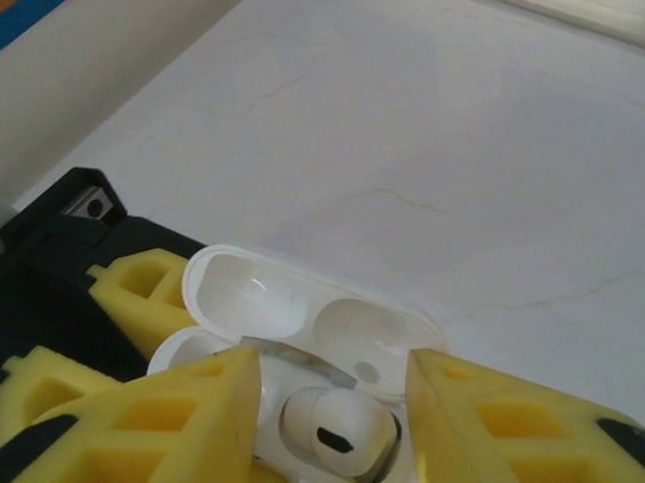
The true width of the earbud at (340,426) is 1.5 cm.
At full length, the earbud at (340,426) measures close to 2.3 cm.
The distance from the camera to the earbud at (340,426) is 8.2 cm.
